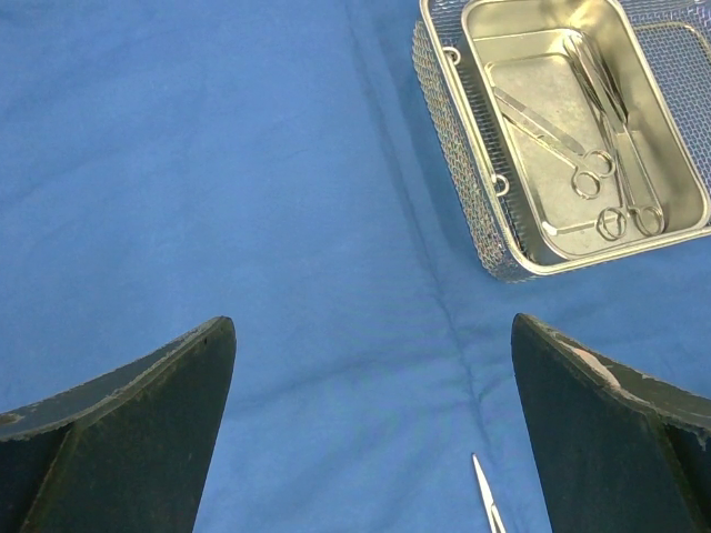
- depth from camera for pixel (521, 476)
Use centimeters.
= 34.8
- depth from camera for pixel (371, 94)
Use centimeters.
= 41.9
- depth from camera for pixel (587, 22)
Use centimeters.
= 44.3
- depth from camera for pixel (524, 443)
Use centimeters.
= 35.5
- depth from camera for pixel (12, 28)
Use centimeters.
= 39.1
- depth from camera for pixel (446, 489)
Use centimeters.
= 34.0
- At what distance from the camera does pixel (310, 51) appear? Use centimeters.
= 42.3
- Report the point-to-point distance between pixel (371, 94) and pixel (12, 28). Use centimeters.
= 29.0
